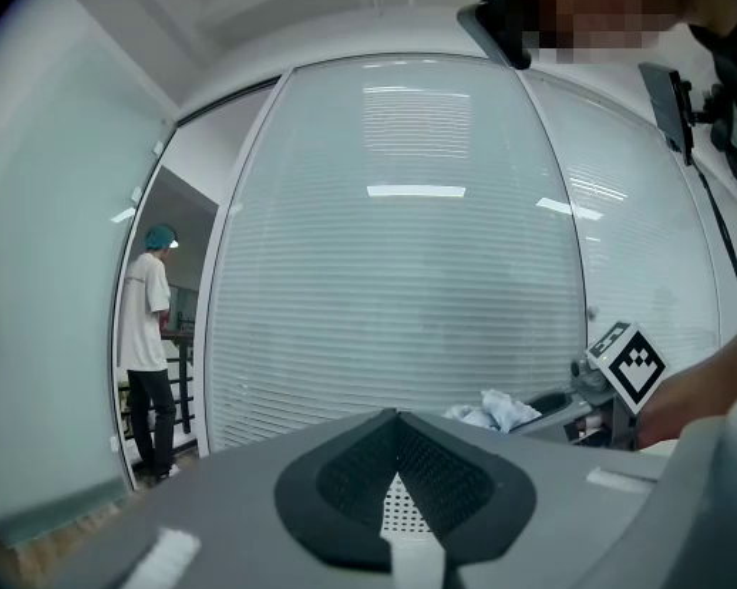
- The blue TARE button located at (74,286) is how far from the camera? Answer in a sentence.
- This image doesn't seem to have a blue TARE button in it.
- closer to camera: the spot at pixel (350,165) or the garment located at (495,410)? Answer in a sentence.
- The nearer to the camera, of the spot at pixel (350,165) and the garment located at (495,410), is the garment located at (495,410).
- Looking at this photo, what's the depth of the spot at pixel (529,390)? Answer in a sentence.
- The spot at pixel (529,390) lies at roughly 41.6 cm from the camera.
